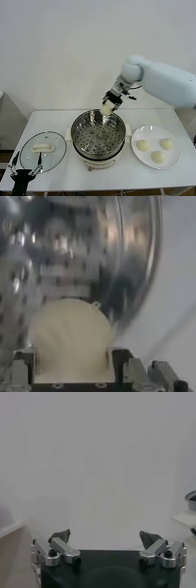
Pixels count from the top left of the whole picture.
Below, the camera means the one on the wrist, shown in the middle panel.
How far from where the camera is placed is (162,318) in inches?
24.54

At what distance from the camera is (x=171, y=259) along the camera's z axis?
622 millimetres

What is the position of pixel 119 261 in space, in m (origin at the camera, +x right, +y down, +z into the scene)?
(0.023, -0.038, 0.354)

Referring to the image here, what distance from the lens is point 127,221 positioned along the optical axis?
1.144 ft

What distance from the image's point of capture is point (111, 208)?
347 mm

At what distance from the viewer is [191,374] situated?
22.00 inches

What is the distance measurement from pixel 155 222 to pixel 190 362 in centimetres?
33.6

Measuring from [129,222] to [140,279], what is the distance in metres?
0.067

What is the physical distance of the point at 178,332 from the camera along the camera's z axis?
64.6cm

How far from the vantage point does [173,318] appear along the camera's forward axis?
0.637m

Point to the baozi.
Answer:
(68,332)

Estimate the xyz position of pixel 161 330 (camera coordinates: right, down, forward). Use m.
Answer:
(0.123, 0.073, 0.623)

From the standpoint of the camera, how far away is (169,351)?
0.627 metres

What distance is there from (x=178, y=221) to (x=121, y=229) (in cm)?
31.3
